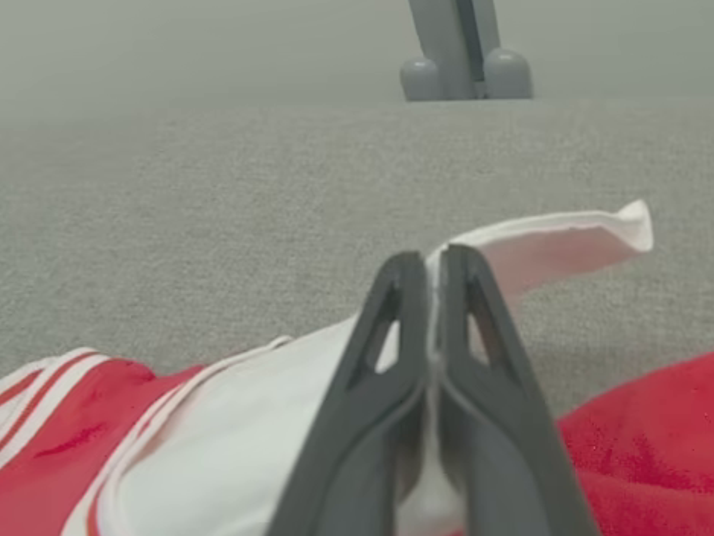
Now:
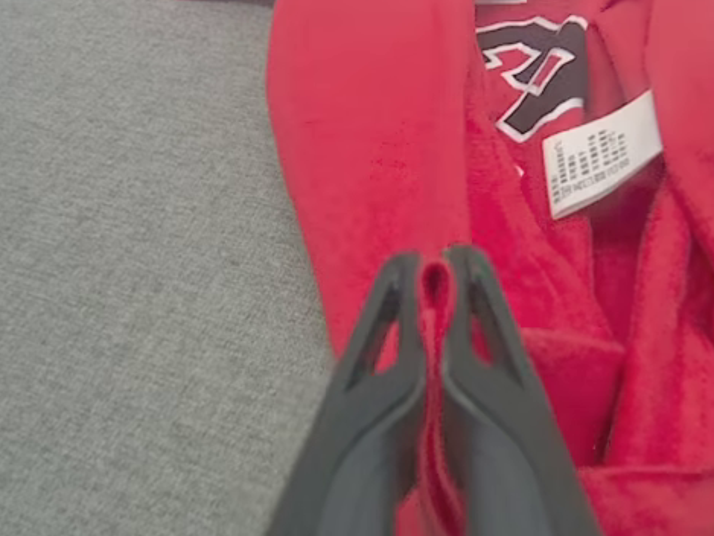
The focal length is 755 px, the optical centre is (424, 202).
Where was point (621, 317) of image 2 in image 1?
out of view
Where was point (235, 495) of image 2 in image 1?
out of view
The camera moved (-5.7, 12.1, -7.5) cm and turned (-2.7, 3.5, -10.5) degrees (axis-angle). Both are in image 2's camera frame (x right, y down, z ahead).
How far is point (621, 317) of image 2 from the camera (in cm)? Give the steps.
In image 1: out of view, so can't triangulate
Depth by eye ~ 15.2 cm
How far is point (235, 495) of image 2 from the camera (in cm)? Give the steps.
In image 1: out of view, so can't triangulate
Depth by eye ~ 14.6 cm
